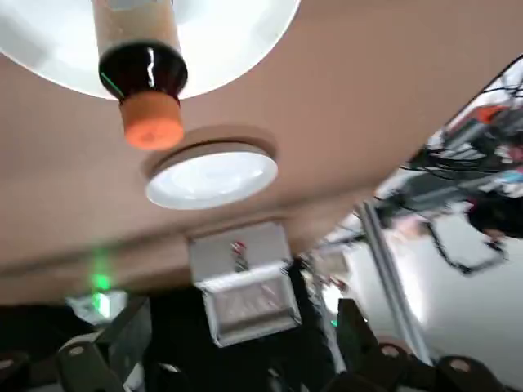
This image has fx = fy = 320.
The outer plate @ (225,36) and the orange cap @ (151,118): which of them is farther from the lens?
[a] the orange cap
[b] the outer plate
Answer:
[b]
